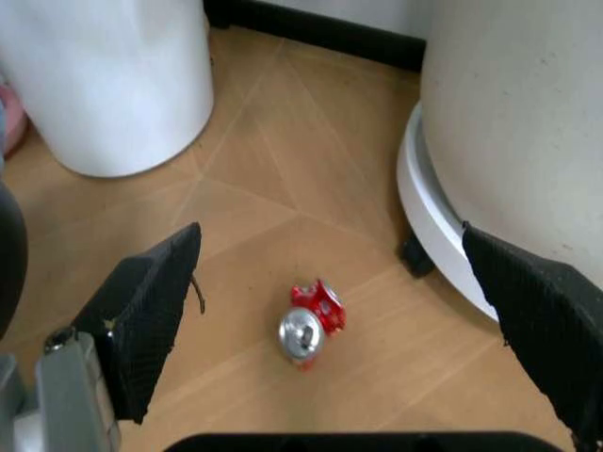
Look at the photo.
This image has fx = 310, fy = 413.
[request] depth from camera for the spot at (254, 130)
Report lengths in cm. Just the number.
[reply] 64.6
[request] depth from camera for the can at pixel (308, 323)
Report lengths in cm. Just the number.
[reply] 39.0
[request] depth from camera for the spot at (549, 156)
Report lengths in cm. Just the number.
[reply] 26.9
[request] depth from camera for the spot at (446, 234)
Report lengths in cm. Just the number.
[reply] 40.4
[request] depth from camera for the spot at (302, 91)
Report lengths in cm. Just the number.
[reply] 71.5
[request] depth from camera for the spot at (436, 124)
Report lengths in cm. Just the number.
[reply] 39.3
